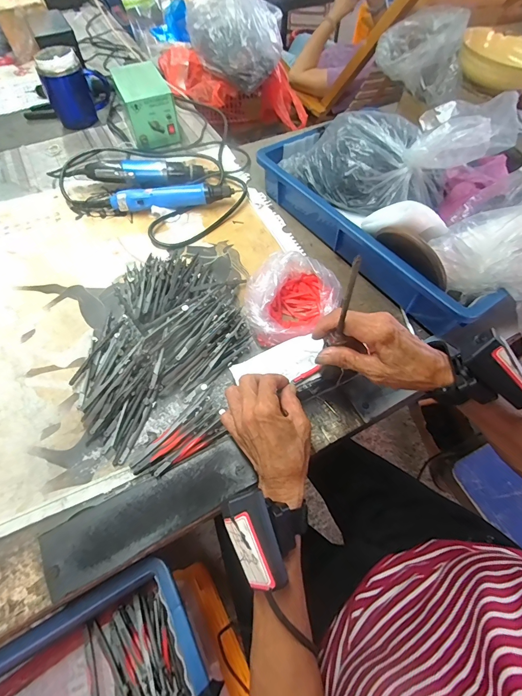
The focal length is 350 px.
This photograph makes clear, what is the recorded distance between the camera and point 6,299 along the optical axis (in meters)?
0.501

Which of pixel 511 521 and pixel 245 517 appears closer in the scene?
pixel 245 517

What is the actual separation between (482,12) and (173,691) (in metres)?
1.488

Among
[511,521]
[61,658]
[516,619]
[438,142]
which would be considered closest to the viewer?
[516,619]

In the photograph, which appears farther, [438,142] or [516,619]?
[438,142]

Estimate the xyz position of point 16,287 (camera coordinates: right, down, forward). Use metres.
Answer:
(-0.371, -0.093, 0.512)

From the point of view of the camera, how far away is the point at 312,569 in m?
0.508

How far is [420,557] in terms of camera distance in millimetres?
405

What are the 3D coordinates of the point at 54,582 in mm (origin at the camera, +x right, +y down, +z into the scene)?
(-192, 216, 333)

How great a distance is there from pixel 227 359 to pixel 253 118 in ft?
2.710

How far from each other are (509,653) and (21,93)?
1.228 m

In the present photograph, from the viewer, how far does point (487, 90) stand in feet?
2.322

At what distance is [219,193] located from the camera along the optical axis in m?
0.583

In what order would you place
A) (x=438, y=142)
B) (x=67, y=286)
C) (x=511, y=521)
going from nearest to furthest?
(x=438, y=142), (x=67, y=286), (x=511, y=521)

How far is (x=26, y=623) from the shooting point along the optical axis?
12.82 inches

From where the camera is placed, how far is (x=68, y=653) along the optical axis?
0.398 metres

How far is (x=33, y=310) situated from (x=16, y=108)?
639mm

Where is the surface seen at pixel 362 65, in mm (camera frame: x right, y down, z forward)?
(282, -783, 920)

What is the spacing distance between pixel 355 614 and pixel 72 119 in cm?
97.1

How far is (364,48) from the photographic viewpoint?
0.877 metres

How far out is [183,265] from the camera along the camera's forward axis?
518 millimetres

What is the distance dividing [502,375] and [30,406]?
49.8cm

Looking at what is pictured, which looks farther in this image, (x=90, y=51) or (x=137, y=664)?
(x=90, y=51)
